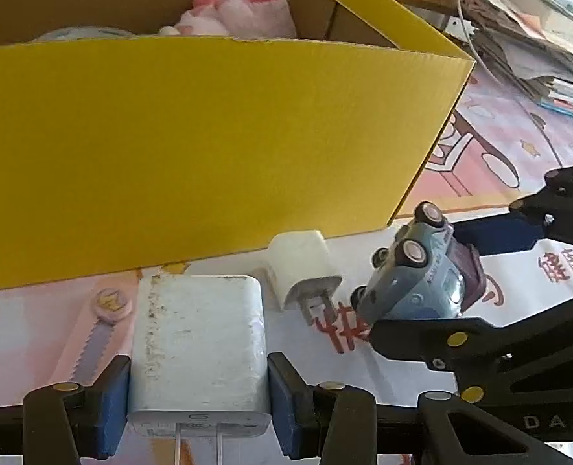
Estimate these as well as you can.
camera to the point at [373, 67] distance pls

18.7 cm.

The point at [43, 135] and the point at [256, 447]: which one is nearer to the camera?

The point at [43, 135].

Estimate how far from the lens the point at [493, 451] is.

8.0 cm.

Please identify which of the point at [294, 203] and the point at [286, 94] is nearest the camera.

The point at [286, 94].

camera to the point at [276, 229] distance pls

24.1 cm.

